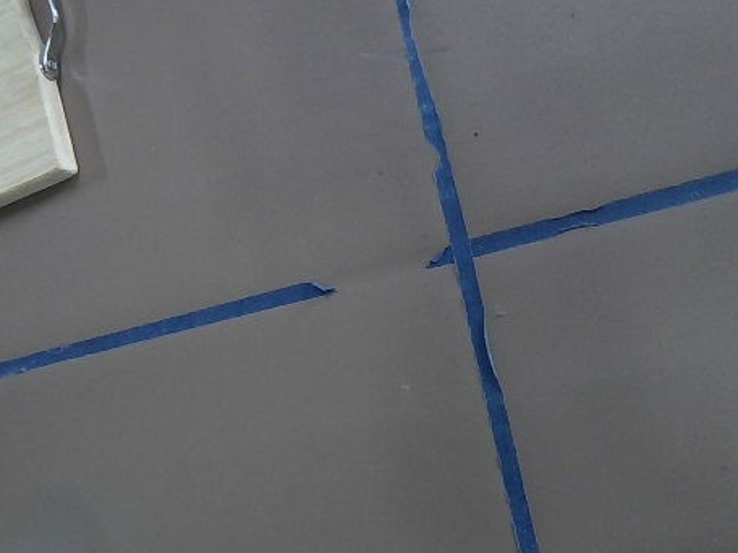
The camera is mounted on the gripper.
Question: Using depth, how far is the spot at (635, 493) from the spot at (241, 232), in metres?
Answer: 0.252 m

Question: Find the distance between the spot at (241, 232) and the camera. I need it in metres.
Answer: 0.434 m

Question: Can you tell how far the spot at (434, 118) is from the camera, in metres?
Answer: 0.405 m

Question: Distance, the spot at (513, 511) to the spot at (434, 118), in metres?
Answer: 0.210 m

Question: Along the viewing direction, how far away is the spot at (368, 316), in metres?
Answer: 0.411 m

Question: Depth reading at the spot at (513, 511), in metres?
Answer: 0.385 m

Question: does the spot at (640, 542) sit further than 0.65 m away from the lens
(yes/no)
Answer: No

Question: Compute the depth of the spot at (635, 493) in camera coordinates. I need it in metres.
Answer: 0.370 m

